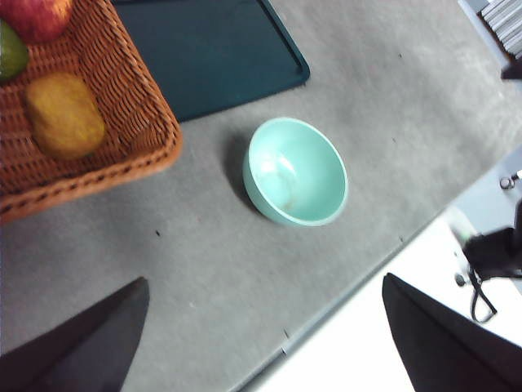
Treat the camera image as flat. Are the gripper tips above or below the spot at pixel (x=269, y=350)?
above
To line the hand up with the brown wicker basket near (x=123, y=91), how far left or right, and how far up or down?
5.1 in to the left and 1.7 in up
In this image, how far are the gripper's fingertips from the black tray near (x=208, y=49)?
15.7 in
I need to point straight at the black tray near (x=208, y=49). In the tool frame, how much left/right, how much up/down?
2.9 in to the left and 3.2 in up
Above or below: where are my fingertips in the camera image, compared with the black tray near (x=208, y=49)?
below
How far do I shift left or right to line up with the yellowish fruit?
6.4 in to the left
